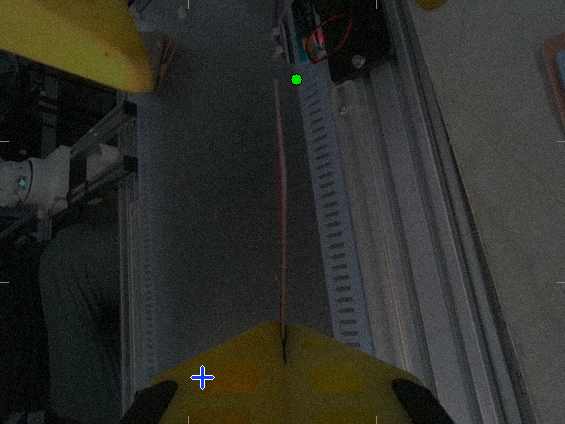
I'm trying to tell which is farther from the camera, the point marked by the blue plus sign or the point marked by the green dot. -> the point marked by the green dot
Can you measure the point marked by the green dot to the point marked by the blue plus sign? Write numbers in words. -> forty centimetres
